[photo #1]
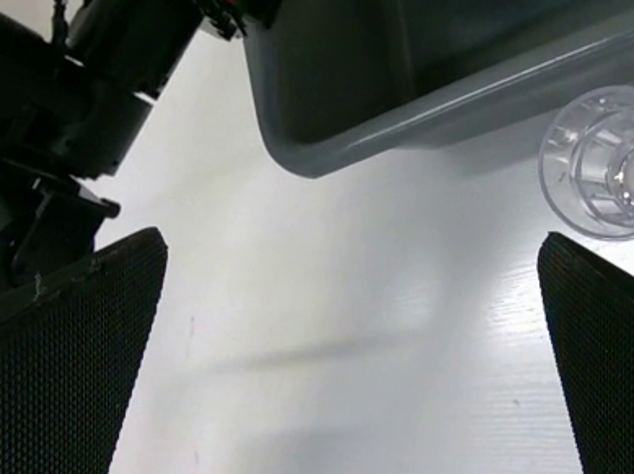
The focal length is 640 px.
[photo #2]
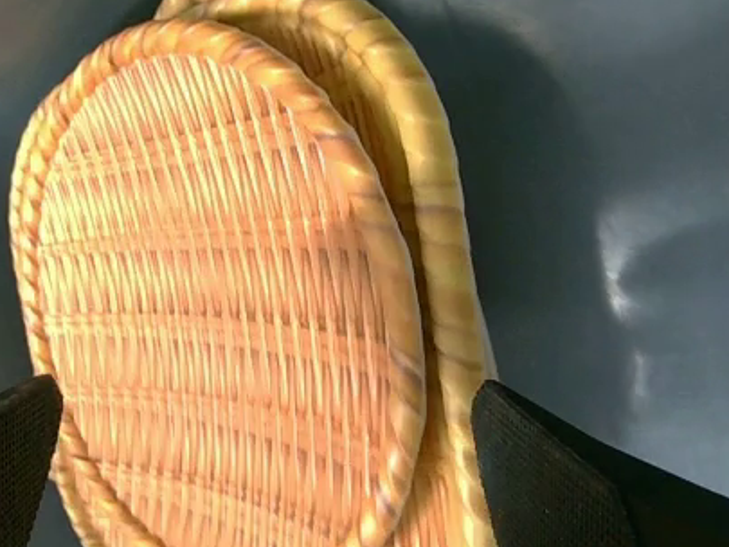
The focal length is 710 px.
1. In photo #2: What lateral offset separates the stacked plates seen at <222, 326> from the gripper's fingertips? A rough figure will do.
left 15 mm
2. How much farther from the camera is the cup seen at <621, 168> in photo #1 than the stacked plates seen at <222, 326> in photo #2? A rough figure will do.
211 mm
